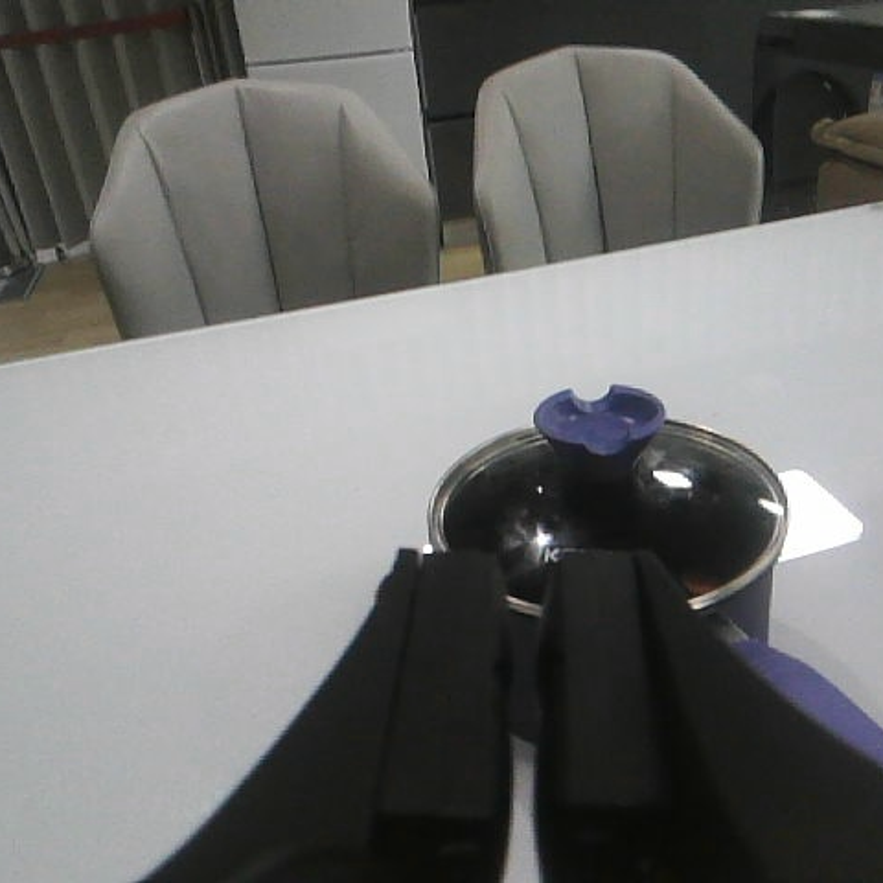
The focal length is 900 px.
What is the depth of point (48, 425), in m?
0.74
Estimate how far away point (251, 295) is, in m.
1.38
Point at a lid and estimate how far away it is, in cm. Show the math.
Location: (694, 497)
Edges: (430, 506), (785, 491)
Size in pixels = sqrt((785 - 430)^2 + (506 - 491)^2) = 355 px
Physical size ≈ 17.1 cm
Depth = focal length * physical size / size in pixels = 900 * 17.1 / 355 = 43.4 cm
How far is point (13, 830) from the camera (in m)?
0.40
